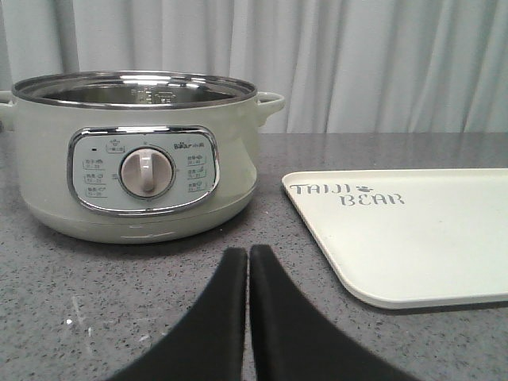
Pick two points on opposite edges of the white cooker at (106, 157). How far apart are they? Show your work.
Real size ≈ 22.1 cm
Edges: (17, 157), (256, 157)
Size in the image = 256 − 17 = 239 px
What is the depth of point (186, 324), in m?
0.076
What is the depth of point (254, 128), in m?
0.396
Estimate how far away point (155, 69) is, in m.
0.732
